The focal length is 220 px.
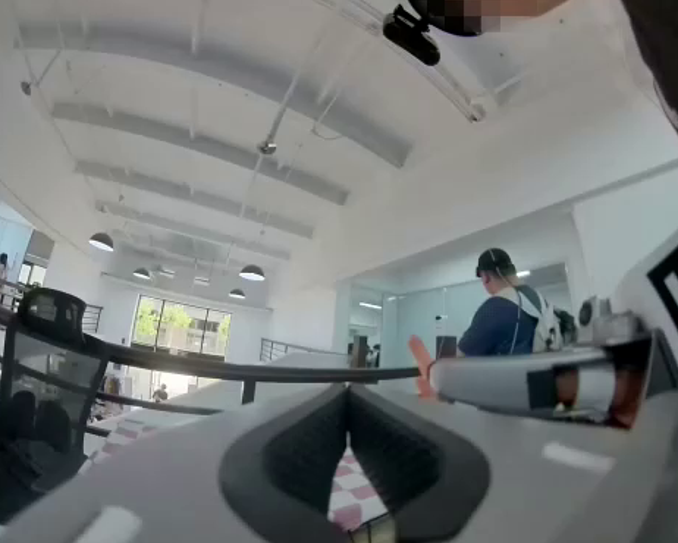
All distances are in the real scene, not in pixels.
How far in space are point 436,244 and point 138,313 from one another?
22.534 feet

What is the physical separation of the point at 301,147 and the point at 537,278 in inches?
161.15

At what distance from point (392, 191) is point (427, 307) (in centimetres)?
240.9

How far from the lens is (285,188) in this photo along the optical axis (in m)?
3.765

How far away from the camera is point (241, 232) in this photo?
513.3 cm

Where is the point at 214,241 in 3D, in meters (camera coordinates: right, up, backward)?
(-3.056, 0.753, -5.051)

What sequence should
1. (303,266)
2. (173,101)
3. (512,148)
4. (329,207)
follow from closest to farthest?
1. (512,148)
2. (173,101)
3. (329,207)
4. (303,266)

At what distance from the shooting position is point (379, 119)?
2302 millimetres

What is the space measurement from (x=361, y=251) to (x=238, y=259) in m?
4.162

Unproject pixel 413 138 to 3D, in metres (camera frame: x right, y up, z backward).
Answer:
(0.930, 1.684, -2.494)

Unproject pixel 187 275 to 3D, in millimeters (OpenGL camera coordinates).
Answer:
(-4198, -86, -5456)

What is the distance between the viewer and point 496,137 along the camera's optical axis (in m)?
1.747

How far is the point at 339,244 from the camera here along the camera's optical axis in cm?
395.4

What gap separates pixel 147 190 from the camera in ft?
10.993

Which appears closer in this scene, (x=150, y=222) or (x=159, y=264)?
(x=150, y=222)

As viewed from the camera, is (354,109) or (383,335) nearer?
(354,109)

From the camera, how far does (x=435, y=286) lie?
4.086 m

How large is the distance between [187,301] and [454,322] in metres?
6.390

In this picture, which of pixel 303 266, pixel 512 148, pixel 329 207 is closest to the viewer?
pixel 512 148

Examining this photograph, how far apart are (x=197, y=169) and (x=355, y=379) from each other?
4067 mm

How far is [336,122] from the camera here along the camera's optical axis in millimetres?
2292

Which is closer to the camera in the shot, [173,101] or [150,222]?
[173,101]

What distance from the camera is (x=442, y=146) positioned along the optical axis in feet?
7.633
